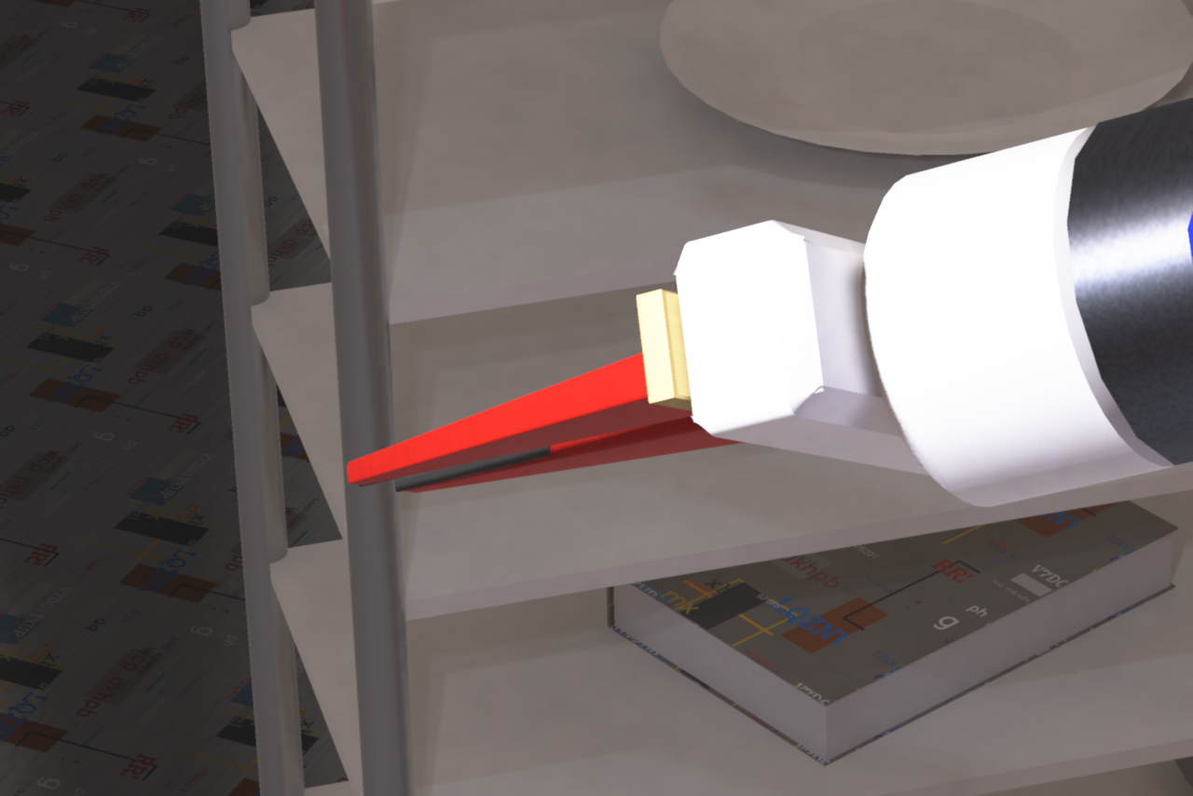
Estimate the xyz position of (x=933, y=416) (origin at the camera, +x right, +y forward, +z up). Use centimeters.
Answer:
(5.7, 76.5, -0.3)

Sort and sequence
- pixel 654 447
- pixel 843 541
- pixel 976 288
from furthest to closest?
pixel 843 541 > pixel 654 447 > pixel 976 288

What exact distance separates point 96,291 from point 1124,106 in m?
1.183

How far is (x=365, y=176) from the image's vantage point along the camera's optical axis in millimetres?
1669

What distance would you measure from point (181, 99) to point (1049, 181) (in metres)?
2.369

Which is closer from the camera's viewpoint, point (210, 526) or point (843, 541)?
point (843, 541)

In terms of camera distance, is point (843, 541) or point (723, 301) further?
point (843, 541)

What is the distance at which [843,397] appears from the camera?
762 mm

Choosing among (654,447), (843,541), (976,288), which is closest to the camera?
(976,288)

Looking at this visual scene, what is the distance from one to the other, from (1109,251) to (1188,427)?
0.033 meters

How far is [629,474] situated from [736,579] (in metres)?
0.137

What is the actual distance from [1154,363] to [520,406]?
0.127 m

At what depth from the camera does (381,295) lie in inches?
66.84

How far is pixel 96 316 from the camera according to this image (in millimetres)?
2830

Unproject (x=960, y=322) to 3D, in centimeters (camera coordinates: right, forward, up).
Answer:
(6.1, 75.8, 1.3)

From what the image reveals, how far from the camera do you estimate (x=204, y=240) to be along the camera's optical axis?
2.913 metres

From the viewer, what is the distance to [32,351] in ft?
9.164

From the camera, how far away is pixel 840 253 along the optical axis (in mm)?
770

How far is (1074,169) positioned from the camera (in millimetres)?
755

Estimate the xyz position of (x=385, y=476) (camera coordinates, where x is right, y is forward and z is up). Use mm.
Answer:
(-39, 845, -15)

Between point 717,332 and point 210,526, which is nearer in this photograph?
point 717,332

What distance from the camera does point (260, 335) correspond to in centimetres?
197.2

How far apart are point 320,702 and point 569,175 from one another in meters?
0.300
